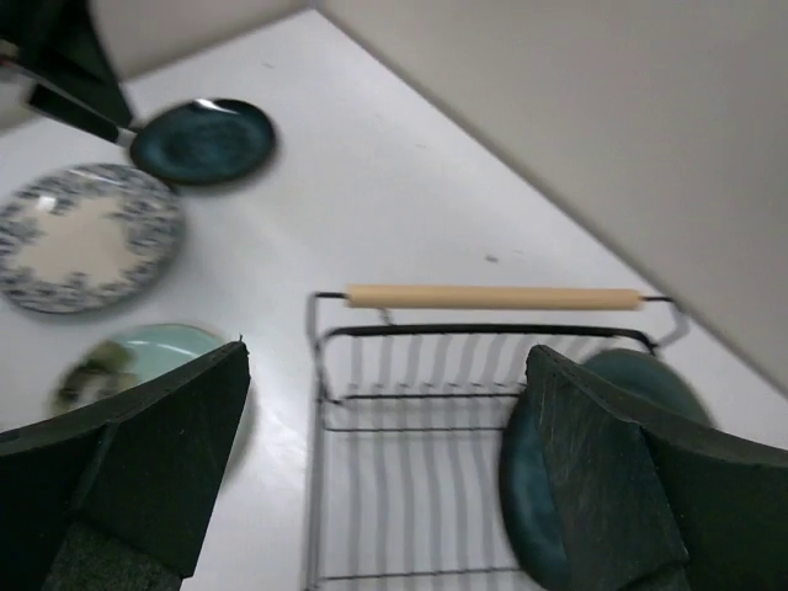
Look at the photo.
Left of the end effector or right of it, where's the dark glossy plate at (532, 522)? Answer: Right
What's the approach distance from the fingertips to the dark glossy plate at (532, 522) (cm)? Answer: Approximately 5 cm
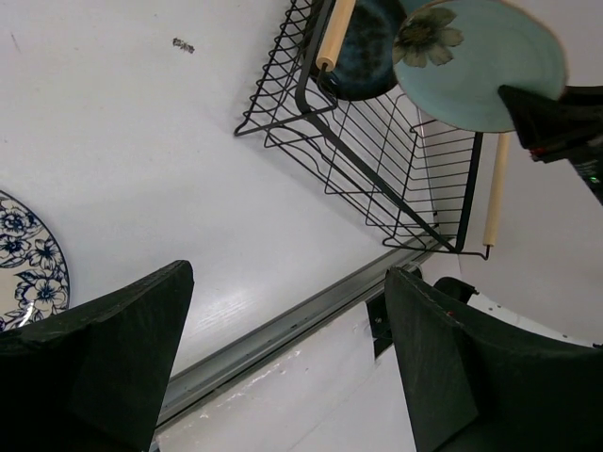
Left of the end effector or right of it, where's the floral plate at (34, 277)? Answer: Left
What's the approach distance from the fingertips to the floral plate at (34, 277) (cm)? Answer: Approximately 10 cm
